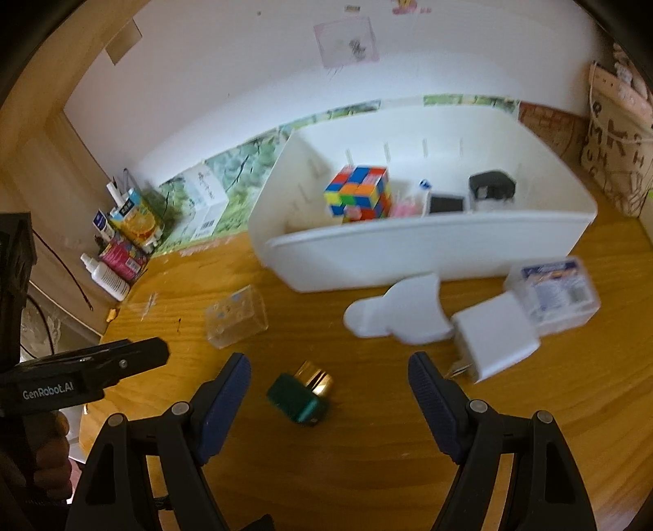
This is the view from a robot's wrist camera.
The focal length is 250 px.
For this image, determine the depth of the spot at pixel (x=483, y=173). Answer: Roughly 24.5 centimeters from the viewpoint.
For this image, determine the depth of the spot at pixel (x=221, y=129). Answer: Roughly 31.4 centimeters from the viewpoint.
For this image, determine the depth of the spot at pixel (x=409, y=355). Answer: Roughly 19.2 centimeters from the viewpoint.
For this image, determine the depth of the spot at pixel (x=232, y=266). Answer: Roughly 32.1 centimeters from the viewpoint.
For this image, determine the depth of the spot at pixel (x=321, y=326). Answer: Roughly 23.1 centimeters from the viewpoint.
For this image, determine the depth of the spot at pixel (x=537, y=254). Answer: Roughly 15.9 centimeters from the viewpoint.
